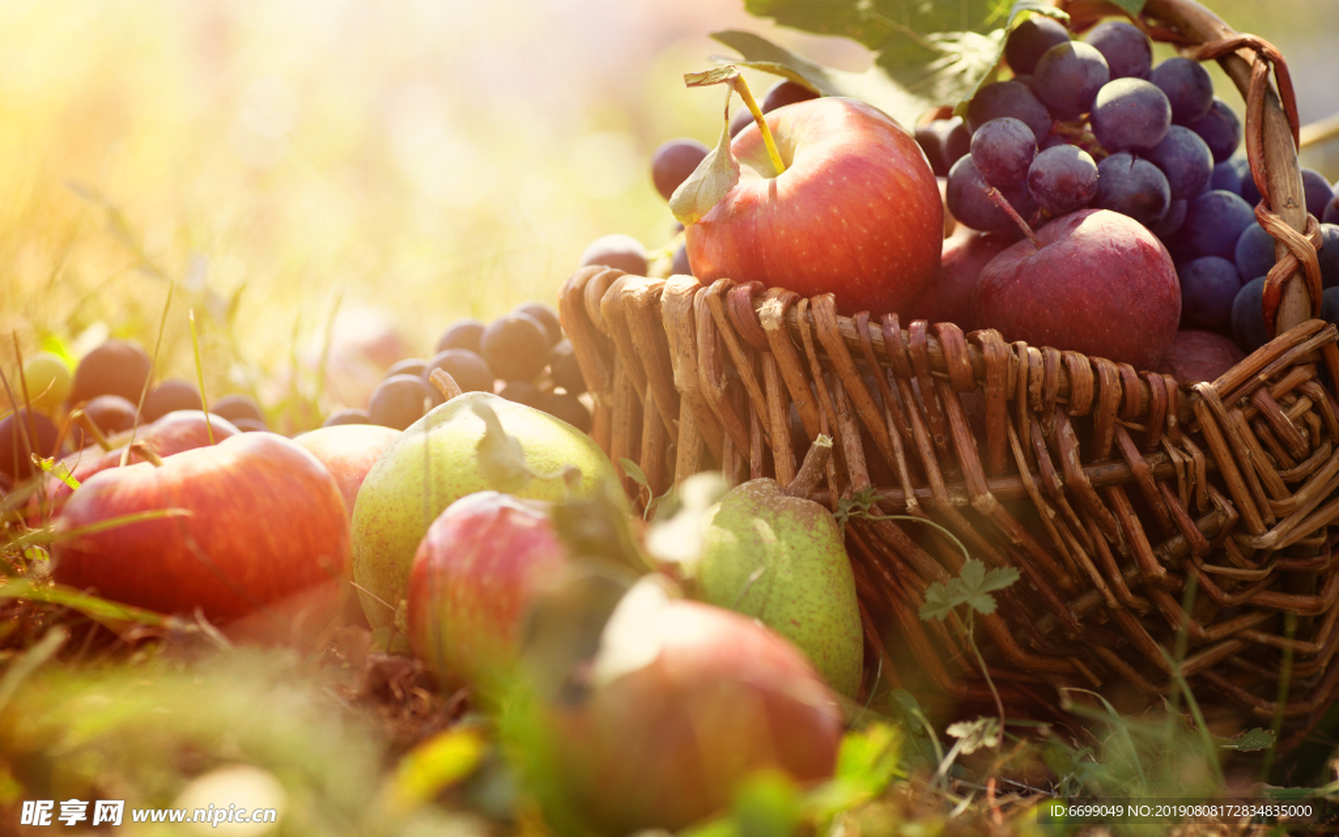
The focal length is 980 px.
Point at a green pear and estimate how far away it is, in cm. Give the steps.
Pixel: (449, 479)
Endpoints: (352, 546), (564, 423)
Size in pixels = sqrt((564 - 352)^2 + (546 - 423)^2) = 245 px
Physical size: about 6.6 cm
Distance from the camera = focal length * physical size / size in pixels = 980 * 6.6 / 245 = 26.4 cm
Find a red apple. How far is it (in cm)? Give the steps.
Pixel: (220, 535)
Endpoints: (56, 548), (345, 513)
Size in pixels = sqrt((345 - 56)^2 + (548 - 513)^2) = 291 px
Physical size: about 7.1 cm
Distance from the camera = focal length * physical size / size in pixels = 980 * 7.1 / 291 = 23.9 cm
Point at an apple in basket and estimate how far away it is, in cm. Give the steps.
Pixel: (817, 207)
Endpoints: (680, 185), (943, 225)
Size in pixels = sqrt((943 - 680)^2 + (225 - 185)^2) = 266 px
Physical size: about 7.9 cm
Distance from the camera = focal length * physical size / size in pixels = 980 * 7.9 / 266 = 29.1 cm
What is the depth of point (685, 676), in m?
0.17
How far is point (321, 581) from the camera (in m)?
0.25
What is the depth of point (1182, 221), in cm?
33.6
